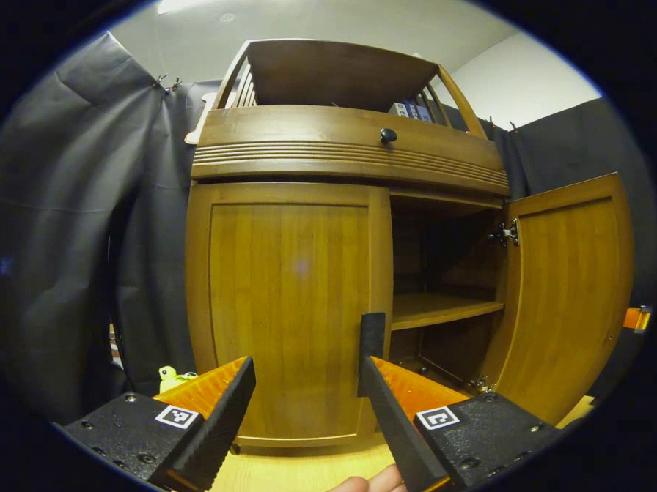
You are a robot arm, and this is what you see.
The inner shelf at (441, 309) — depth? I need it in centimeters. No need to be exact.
about 35 centimeters

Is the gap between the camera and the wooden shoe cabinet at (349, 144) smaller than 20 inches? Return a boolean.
true

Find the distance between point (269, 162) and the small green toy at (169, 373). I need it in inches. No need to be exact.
about 19 inches

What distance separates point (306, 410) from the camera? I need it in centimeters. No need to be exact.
about 26 centimeters

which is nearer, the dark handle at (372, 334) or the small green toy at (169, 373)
the dark handle

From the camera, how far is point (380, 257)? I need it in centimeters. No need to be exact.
about 30 centimeters

